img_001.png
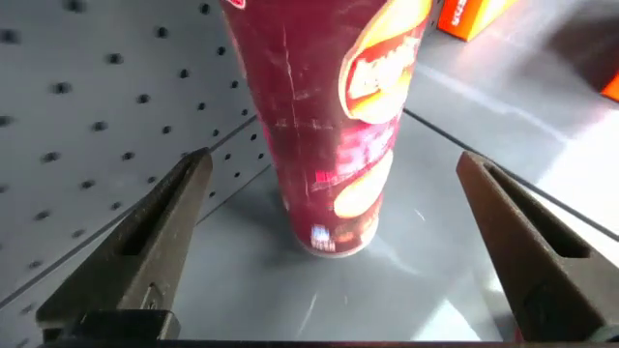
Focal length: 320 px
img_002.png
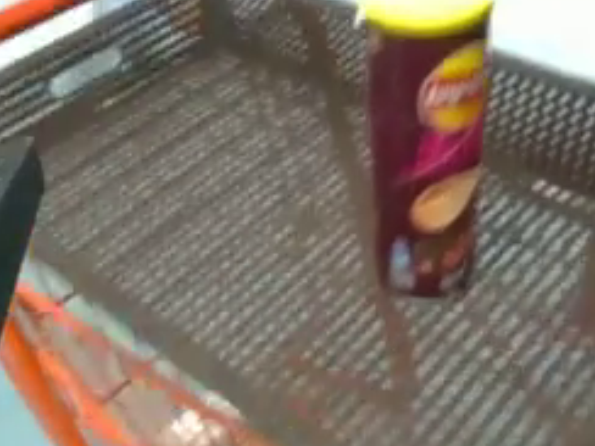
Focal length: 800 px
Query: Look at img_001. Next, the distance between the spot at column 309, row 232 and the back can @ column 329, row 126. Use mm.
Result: 95 millimeters
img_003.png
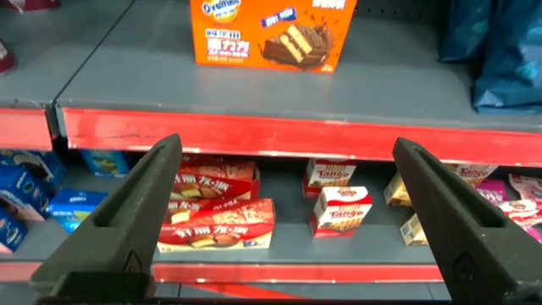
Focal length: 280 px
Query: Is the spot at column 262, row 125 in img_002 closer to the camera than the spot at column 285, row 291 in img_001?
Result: No
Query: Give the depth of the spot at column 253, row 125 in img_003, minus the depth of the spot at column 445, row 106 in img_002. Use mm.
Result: -128 millimeters
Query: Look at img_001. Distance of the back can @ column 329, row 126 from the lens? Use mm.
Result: 116 millimeters
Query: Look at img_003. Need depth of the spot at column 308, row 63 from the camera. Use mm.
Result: 350 millimeters
